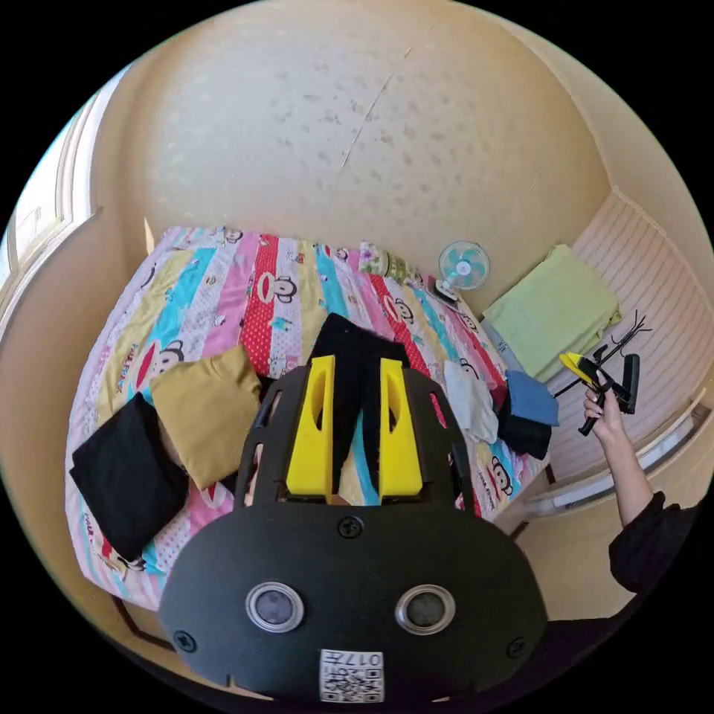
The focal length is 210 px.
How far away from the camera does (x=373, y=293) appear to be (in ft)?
3.843

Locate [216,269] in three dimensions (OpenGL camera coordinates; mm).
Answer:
(-665, 436, -777)

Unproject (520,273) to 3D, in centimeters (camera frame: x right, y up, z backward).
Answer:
(181.4, 102.7, -183.3)

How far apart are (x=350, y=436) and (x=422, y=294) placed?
120.1 cm

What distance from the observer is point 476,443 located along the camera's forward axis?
0.825 meters

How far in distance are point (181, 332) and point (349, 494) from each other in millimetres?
746

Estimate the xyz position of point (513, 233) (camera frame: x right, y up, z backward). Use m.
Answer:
(1.396, 1.190, -1.376)

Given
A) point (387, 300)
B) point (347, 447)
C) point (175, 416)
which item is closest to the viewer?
point (175, 416)

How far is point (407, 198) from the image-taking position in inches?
43.03

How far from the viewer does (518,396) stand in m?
0.804

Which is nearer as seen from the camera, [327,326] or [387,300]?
[327,326]

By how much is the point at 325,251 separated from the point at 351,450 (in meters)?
1.174

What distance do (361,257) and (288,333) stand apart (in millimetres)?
857

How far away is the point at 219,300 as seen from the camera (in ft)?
2.284

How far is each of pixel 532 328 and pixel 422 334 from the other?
1.695 metres

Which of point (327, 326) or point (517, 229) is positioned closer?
point (327, 326)

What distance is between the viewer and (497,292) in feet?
6.772

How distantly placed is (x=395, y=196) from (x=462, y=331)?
101.4cm

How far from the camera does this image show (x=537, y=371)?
1752 millimetres

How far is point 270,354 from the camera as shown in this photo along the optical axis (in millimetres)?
665

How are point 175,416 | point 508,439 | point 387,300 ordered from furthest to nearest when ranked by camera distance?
point 387,300 > point 508,439 > point 175,416

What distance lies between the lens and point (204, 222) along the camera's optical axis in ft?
2.887
